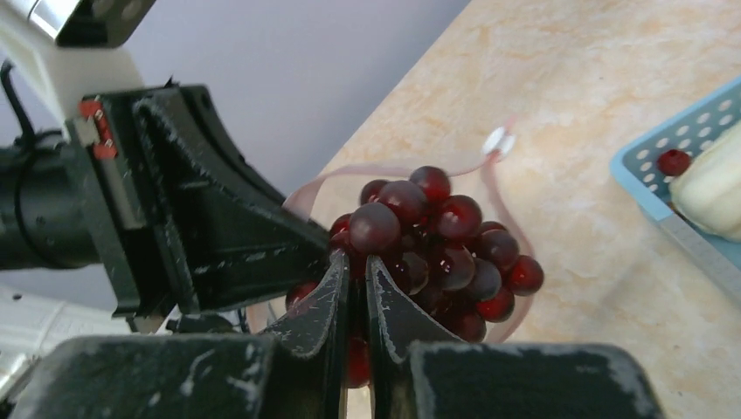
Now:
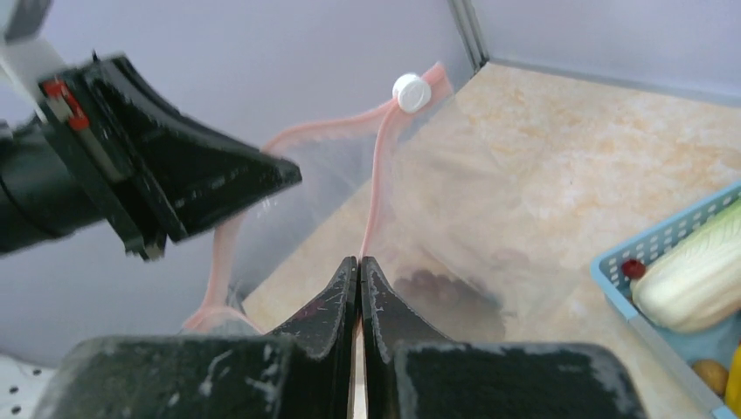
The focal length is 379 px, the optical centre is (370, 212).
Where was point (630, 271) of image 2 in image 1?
[669, 165]
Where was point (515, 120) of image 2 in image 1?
[536, 19]
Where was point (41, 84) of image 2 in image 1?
moved
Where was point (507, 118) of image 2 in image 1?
[526, 18]
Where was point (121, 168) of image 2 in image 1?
moved
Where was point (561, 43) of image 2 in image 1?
out of view
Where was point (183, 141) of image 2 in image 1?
moved
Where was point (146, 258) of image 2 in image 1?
moved
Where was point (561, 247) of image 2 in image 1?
[586, 156]
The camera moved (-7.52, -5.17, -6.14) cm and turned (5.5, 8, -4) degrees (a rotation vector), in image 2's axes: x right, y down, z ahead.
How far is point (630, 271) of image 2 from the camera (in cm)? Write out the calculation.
In image 1: (669, 165)
Lens distortion: small
Without the rotation = (669, 165) rotated by (-5.5, -8, 4) degrees = (591, 221)
Shift in y = 221 − 271 = -50 px
Pixels from centre = 221 − 212 = 9 px
Depth = (focal length × move down − pixels from centre × move ahead) / shift = (379 × (-5.17) − 9 × (-6.14)) / (-50) = (-1959.43 − (-55.26)) / (-50) = -1904.17 / (-50) = 38.1 cm
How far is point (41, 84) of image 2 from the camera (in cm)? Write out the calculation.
In image 1: it moved, so can't triangulate
Estimated depth ≈ 15.8 cm
